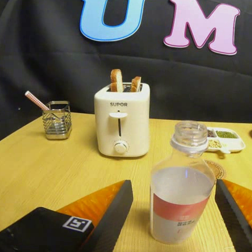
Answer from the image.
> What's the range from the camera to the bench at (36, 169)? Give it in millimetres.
354 millimetres
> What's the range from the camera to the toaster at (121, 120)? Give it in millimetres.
371 millimetres
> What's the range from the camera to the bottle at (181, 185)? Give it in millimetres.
132 millimetres
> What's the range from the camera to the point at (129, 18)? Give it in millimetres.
604 millimetres
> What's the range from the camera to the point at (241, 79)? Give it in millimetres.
655 millimetres
